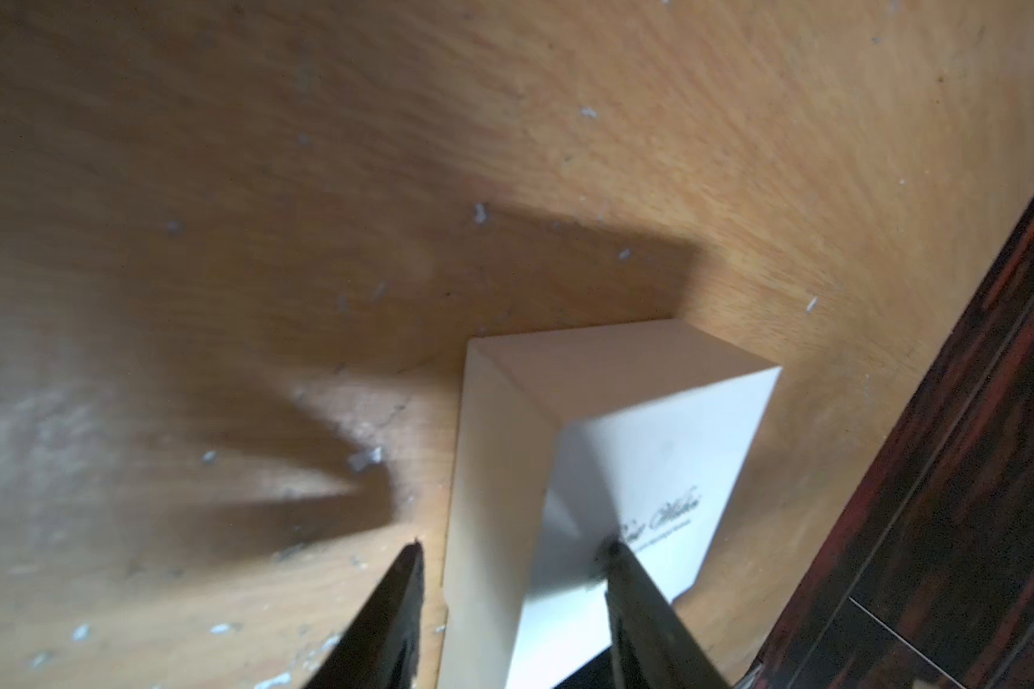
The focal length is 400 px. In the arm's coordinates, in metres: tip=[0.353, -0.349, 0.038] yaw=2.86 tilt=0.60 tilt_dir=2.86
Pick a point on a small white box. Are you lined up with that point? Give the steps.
Small white box: at (610, 418)
Spot straight below the gripper: (499, 558)
Offset right in the picture: about 0.016 m
Offset up in the picture: about 0.040 m
Picture right, in the arm's axes = (cos(yaw), sin(yaw)) = (cos(2.86), sin(2.86)) = (-0.961, 0.278)
Picture up, in the arm's axes = (-sin(yaw), cos(yaw)) = (-0.278, -0.961)
Move = offset right * picture right + offset up * picture up = 0.016 * (-0.961, 0.278) + 0.040 * (-0.278, -0.961) = (-0.026, -0.034) m
Target = tip + move = (0.353, -0.349) + (-0.026, -0.034) = (0.327, -0.383) m
Length of the move = sqrt((-0.026)^2 + (-0.034)^2) = 0.043 m
Lined up (within 0.02 m)? 0.043 >= 0.02, so no
